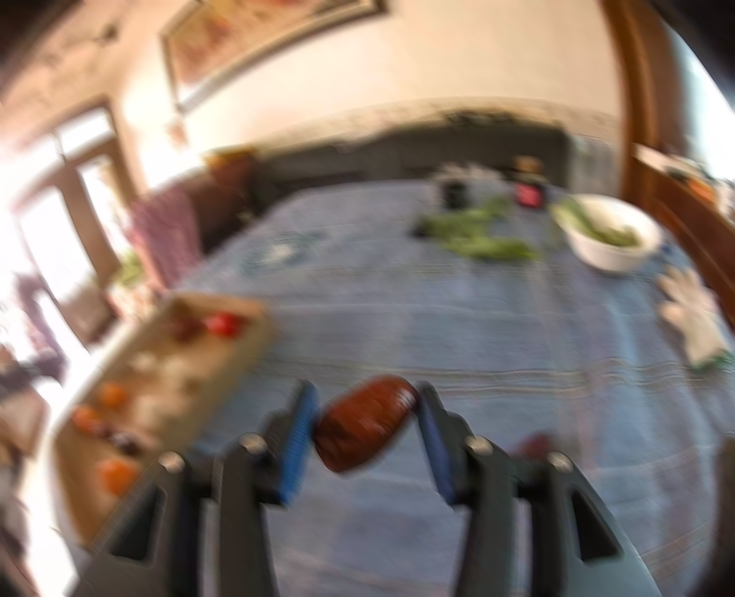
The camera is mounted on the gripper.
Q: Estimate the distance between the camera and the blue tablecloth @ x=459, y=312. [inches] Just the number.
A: 10.0
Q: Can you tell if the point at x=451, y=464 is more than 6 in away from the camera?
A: no
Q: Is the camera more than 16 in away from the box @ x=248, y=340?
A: no
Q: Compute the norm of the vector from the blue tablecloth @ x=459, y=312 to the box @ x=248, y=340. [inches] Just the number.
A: 7.7
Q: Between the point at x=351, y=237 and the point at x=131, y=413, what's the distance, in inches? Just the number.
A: 15.6
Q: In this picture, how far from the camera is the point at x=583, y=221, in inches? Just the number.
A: 10.7
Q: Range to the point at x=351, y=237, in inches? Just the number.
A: 17.2
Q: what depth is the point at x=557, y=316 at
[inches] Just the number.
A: 8.7
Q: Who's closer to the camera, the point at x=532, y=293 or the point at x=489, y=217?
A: point at x=532, y=293
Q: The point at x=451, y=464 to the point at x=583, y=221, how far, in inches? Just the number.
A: 14.6
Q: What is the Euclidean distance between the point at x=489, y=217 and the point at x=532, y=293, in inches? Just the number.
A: 7.5
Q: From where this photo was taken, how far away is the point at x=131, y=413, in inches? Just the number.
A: 8.7
